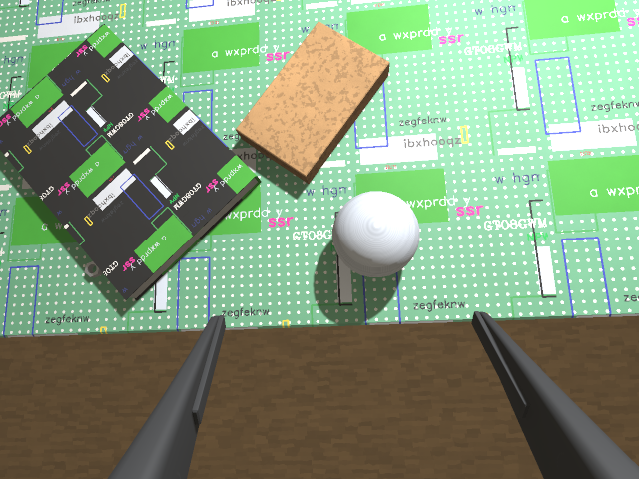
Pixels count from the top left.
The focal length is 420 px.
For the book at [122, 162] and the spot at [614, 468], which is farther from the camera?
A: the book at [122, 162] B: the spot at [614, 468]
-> A
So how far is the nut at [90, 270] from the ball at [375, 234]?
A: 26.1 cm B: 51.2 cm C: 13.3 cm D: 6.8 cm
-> A
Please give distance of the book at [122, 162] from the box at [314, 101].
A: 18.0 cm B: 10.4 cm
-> A
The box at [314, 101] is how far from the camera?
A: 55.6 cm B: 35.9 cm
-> B
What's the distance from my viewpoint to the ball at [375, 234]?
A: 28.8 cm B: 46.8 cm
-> A
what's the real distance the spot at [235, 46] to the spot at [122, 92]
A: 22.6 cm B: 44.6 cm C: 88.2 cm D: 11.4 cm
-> D
